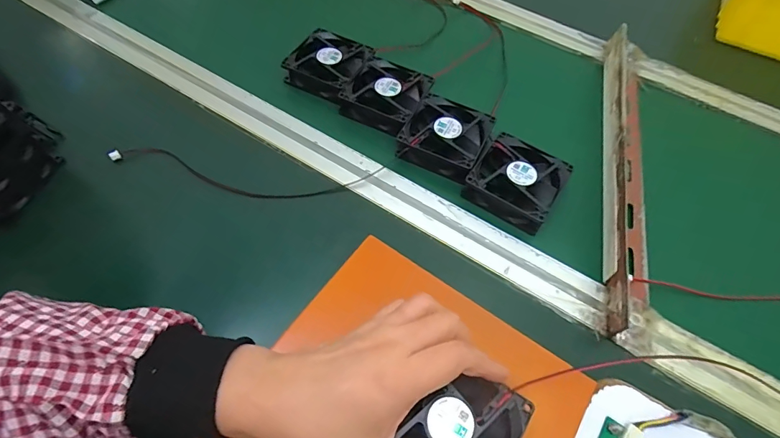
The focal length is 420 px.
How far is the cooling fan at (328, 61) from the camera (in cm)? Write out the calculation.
Edges: (284, 81), (374, 51)
Actual size: about 10.7 cm
Apparent size = sqrt((374 - 284)^2 + (81 - 51)^2) = 95 px
Distance from the camera = focal length * actual size / apparent size = 420 * 10.7 / 95 = 47.3 cm
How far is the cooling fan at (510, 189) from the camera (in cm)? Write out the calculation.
Edges: (478, 159), (555, 201)
Actual size: about 8.4 cm
Apparent size = sqrt((555 - 478)^2 + (201 - 159)^2) = 88 px
Distance from the camera = focal length * actual size / apparent size = 420 * 8.4 / 88 = 40.1 cm
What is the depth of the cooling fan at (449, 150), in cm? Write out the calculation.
Edges: (407, 121), (481, 152)
Actual size: about 8.2 cm
Apparent size = sqrt((481 - 407)^2 + (152 - 121)^2) = 80 px
Distance from the camera = focal length * actual size / apparent size = 420 * 8.2 / 80 = 43.0 cm
